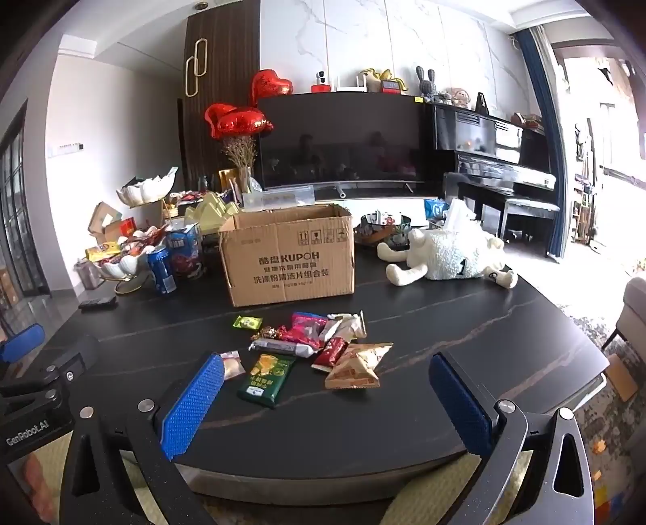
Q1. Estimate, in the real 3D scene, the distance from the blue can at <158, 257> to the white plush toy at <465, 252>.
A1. 0.661 metres

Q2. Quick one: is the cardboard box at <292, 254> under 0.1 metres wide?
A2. no

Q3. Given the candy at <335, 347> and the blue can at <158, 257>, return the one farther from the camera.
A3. the blue can

